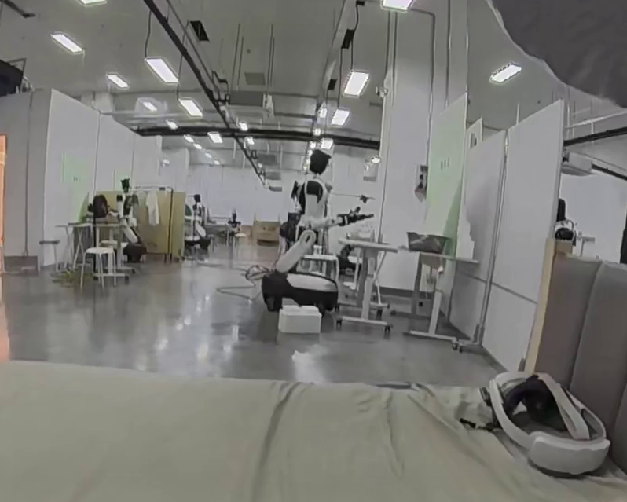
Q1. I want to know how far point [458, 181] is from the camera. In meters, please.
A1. roughly 3.788 meters

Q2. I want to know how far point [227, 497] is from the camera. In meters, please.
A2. roughly 0.472 meters

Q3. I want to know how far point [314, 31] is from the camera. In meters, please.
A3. roughly 7.064 meters

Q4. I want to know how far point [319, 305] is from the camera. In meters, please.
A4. roughly 4.022 meters

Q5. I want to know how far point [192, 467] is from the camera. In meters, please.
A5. roughly 0.535 meters

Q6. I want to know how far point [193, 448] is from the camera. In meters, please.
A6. roughly 0.587 meters

